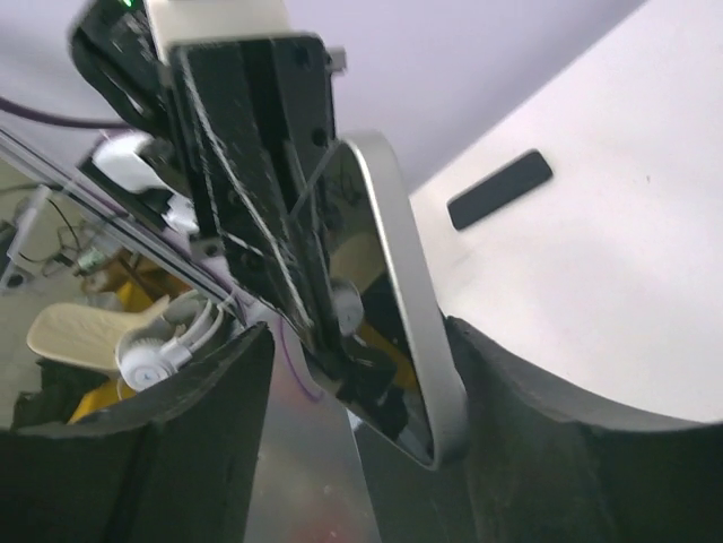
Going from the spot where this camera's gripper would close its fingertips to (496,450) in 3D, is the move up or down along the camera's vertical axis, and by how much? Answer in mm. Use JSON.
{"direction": "down", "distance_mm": 20}

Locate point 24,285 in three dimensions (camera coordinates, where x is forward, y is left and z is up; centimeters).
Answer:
(68.4, 53.1, -1.3)

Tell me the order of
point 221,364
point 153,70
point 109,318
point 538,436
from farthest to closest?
point 109,318, point 153,70, point 221,364, point 538,436

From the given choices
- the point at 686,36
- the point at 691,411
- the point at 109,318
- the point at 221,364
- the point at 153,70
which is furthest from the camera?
the point at 109,318

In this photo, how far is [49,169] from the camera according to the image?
0.654m

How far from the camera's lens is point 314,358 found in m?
0.160

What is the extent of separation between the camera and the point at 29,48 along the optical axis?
59.4cm

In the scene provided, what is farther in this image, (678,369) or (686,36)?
(686,36)

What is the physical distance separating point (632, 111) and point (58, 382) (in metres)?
2.945

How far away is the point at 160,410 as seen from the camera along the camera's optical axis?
7.9 centimetres

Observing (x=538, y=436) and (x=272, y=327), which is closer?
(x=538, y=436)

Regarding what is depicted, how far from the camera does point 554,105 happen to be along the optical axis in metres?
0.657

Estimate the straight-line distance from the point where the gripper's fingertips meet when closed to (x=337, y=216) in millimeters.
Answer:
52

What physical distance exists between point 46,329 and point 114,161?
2.279m

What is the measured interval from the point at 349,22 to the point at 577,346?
552mm

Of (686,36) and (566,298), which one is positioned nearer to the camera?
(566,298)

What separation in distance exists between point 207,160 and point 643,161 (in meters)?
0.500

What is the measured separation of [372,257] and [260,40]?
0.431 feet

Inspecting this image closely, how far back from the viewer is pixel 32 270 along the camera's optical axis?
691 millimetres

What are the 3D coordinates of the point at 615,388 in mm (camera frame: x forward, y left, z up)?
(375, -217, -95)

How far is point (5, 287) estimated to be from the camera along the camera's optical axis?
642 millimetres

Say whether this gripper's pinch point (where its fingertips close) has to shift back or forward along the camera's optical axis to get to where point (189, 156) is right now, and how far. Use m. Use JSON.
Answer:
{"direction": "forward", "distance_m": 0.050}

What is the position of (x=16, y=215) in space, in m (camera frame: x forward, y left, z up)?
(0.638, 0.507, 0.091)

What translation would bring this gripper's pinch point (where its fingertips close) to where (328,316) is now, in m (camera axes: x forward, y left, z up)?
(0.001, 0.010, 0.004)

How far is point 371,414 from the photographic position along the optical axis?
0.121 meters

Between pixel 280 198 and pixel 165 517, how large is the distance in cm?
12.0

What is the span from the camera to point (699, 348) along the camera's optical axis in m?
0.353
